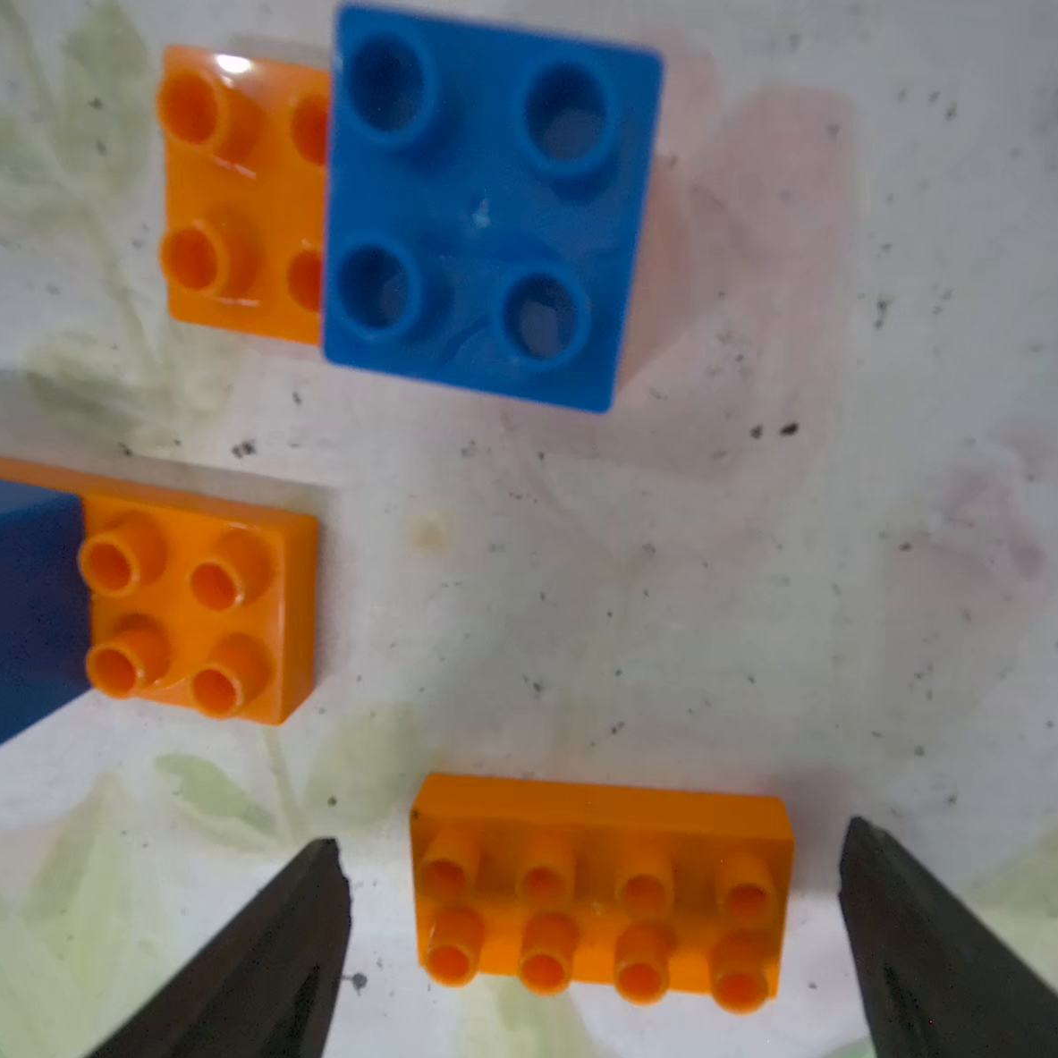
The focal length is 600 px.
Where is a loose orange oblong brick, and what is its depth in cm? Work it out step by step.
Pixel: (599, 893)
Opposite edges: (413, 881), (787, 908)
Size in pixels = √((787 − 413)² + (908 − 881)²) = 375 px
True size ≈ 6.1 cm
Distance = focal length × true size ÷ size in pixels = 600 × 6.1 ÷ 375 = 9.8 cm
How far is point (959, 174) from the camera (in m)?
0.08
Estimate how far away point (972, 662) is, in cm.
9.7
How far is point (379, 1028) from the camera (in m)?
0.13
